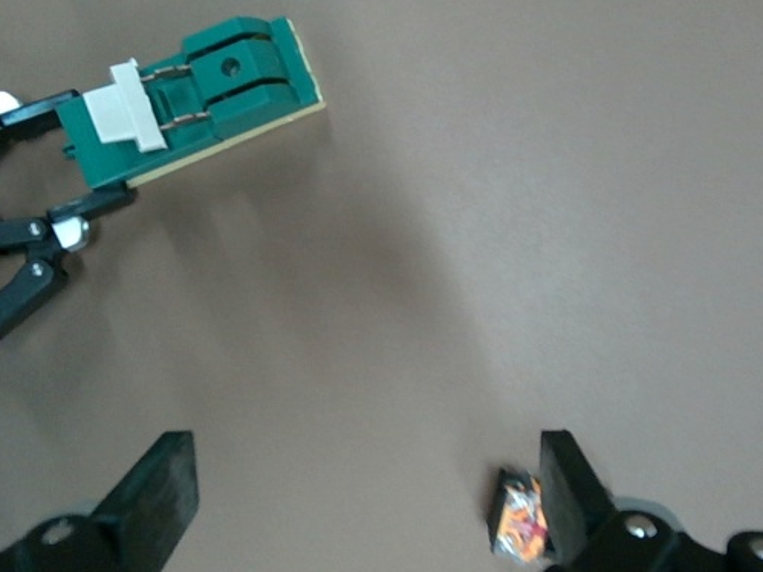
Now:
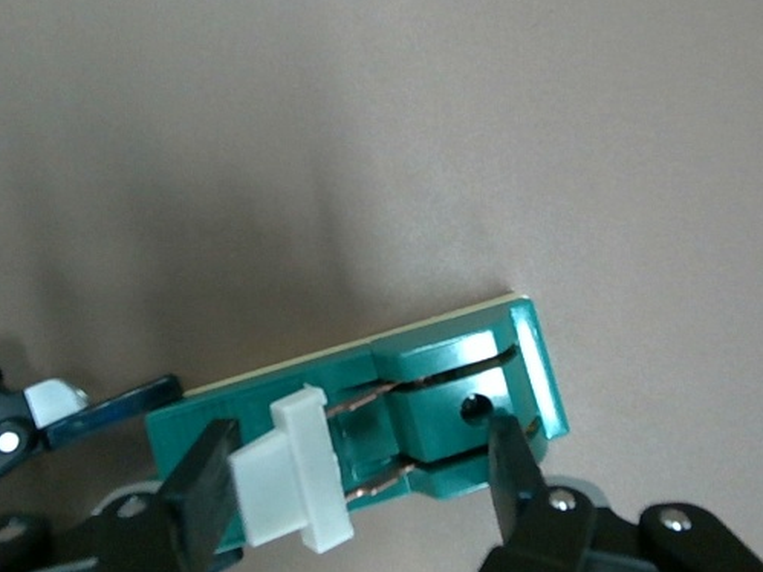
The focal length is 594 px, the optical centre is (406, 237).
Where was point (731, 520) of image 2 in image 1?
[463, 168]
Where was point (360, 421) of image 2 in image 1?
[178, 94]
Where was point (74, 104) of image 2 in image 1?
out of view
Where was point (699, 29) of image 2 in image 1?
out of view
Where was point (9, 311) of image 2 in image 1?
out of view
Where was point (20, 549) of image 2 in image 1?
on the gripper
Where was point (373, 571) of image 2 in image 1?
[223, 216]
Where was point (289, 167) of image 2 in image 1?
out of view
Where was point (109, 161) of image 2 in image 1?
out of view
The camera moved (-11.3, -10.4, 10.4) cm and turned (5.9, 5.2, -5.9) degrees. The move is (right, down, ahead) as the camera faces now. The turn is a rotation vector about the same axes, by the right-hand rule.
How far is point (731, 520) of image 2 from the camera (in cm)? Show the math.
Match in image 1: (463, 168)
Lens distortion: small
Without the rotation = (463, 168) rotated by (-5.9, -5.2, 5.9) degrees = (412, 233)
Shift in x = 412 − 731 = -319 px
Pixels from centre = 412 − 406 = 6 px
Depth = (focal length × move right − pixels from centre × move ahead) / shift = (594 × (-11.3) − 6 × 10.4) / (-319) = (-6712.2 − 62.4) / (-319) = -6774.6 / (-319) = 21.2 cm
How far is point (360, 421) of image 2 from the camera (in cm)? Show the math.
Match in image 1: (178, 94)
Lens distortion: small
Without the rotation = (178, 94) rotated by (-5.9, -5.2, 5.9) degrees = (133, 127)
Shift in y = 127 − 421 = -294 px
Pixels from centre = 127 − 237 = -110 px
Depth = (focal length × move down − pixels from centre × move ahead) / shift = (594 × (-10.4) − (-110) × 10.4) / (-294) = (-6177.6 − (-1144)) / (-294) = -5033.6 / (-294) = 17.1 cm
